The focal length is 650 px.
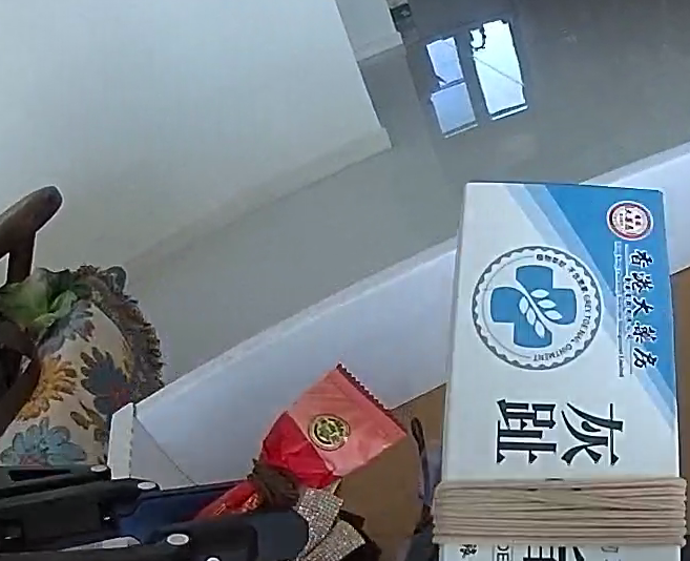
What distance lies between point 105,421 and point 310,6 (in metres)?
1.467

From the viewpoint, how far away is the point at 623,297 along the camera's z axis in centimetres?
11.2

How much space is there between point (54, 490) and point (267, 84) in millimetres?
1918

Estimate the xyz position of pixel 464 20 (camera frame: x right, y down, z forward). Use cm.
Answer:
(60.4, -154.1, 356.3)

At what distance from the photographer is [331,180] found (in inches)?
88.64

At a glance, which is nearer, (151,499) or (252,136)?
(151,499)

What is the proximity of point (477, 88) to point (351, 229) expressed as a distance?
1021 millimetres

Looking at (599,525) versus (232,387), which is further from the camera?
(232,387)

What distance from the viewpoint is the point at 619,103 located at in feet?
6.569

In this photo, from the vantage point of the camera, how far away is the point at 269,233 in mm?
2078

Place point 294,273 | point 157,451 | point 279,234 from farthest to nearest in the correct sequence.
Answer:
1. point 279,234
2. point 294,273
3. point 157,451

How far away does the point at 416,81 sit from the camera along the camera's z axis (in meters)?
2.853

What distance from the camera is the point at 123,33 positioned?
1.788 m

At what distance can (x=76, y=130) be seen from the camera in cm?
188.2

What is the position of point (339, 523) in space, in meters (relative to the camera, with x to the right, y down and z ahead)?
(-0.007, 0.123, 0.317)

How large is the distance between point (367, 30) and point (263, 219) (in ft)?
5.308

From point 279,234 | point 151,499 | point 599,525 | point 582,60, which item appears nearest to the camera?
point 599,525

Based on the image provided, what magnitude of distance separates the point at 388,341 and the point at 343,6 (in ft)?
10.427

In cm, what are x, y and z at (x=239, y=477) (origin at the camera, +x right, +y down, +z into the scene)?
(-7.7, 13.0, 43.0)

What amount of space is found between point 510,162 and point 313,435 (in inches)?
71.29

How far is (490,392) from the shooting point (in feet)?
0.361

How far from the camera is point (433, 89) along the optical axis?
2684 mm

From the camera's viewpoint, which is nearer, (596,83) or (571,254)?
(571,254)
